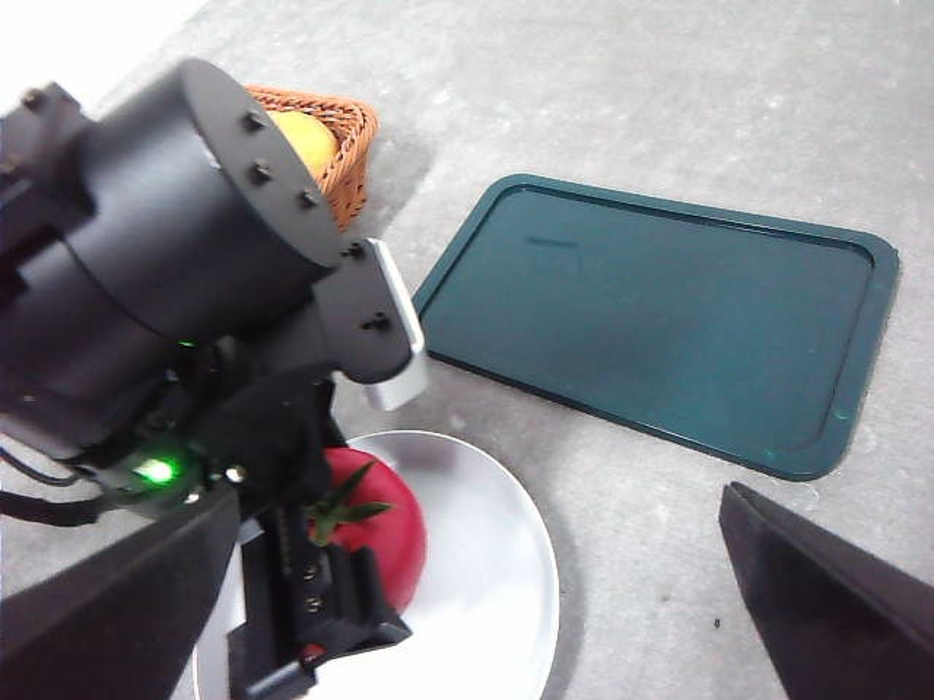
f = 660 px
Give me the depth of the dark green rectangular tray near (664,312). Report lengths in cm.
38.9 cm
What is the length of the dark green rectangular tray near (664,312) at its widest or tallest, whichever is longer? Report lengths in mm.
267 mm
